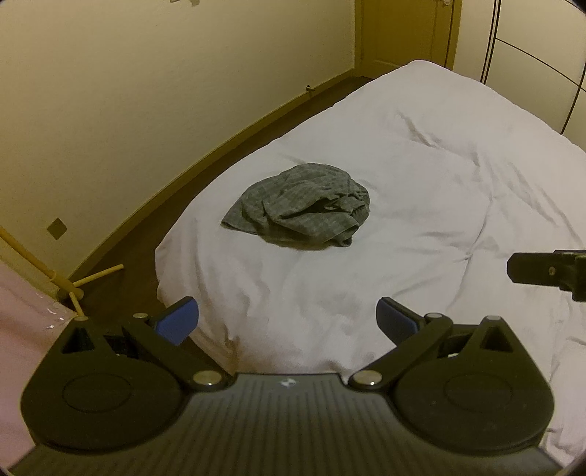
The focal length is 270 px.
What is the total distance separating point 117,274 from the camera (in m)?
1.100

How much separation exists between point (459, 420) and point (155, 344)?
0.279 ft

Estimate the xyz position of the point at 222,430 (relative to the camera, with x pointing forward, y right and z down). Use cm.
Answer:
(4.3, -1.4, 3.9)

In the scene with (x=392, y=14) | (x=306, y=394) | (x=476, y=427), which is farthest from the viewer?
(x=392, y=14)

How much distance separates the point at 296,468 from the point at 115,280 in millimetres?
1346

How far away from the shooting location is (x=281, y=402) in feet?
0.172

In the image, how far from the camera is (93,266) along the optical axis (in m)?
1.112

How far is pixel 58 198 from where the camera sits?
2.697 ft

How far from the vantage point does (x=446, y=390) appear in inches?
1.91

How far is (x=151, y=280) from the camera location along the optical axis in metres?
1.082

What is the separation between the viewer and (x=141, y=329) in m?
0.079

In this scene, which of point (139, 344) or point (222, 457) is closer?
point (222, 457)

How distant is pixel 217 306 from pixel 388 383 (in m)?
0.322

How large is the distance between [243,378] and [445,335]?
2.59 inches

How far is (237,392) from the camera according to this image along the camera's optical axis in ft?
0.181

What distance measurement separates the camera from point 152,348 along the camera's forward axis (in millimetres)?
70

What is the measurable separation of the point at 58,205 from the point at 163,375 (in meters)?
1.248

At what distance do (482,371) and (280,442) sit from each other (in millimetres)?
54

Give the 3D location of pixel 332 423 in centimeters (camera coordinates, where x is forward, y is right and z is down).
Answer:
(4.6, 0.9, 3.9)

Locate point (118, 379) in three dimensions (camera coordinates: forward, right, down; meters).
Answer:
(0.051, -0.044, 0.036)

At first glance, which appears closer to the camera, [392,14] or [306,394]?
[306,394]

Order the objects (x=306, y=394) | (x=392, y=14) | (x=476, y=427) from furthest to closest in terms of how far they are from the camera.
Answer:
(x=392, y=14) → (x=306, y=394) → (x=476, y=427)
